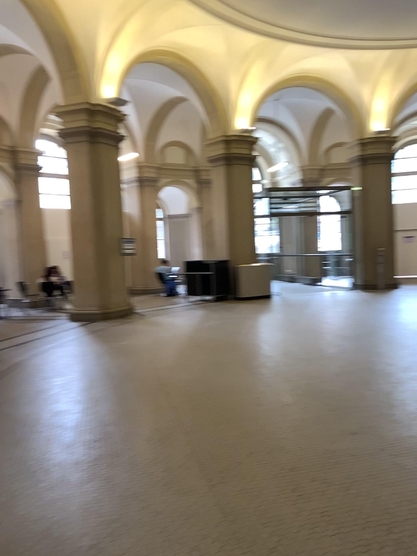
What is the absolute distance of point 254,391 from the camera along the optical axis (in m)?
4.54

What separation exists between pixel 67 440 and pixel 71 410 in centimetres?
68

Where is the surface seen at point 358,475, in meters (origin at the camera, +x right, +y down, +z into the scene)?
(0.91, 1.22, 2.83)

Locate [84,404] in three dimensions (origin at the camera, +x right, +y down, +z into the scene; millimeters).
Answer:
(-1177, 1205, 4363)

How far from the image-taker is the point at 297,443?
3312 millimetres

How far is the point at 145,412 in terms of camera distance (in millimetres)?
4078

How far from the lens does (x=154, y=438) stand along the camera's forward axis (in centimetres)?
351

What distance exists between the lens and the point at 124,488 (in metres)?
2.79

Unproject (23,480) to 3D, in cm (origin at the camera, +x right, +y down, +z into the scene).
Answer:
(-118, 130, 295)

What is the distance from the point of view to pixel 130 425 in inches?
149

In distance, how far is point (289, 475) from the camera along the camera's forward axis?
2852 millimetres

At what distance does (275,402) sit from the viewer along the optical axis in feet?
13.8

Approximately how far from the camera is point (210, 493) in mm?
2689

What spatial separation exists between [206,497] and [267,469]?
0.49 meters
